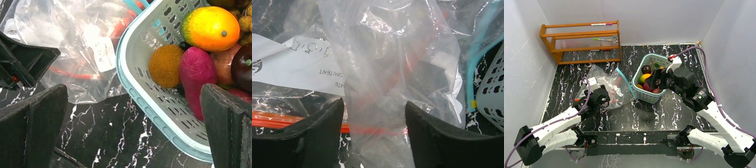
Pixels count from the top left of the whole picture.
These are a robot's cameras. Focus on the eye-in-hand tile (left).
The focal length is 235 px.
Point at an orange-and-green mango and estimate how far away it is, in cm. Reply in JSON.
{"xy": [211, 28], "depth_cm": 26.8}
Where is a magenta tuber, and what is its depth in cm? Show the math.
Pixel: (197, 72)
Edge pixels: (183, 87), (216, 78)
Size in pixels = sqrt((216 - 183)^2 + (87 - 78)^2) = 34 px
Real size: about 4.2 cm
Depth = focal length * real size / size in pixels = 235 * 4.2 / 34 = 29.0 cm
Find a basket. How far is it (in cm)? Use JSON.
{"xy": [134, 44], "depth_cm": 30.0}
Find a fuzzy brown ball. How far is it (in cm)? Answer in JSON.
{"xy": [166, 65], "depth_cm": 31.3}
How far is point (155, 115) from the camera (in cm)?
25.1
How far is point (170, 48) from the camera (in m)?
0.33
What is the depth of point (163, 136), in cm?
41.6
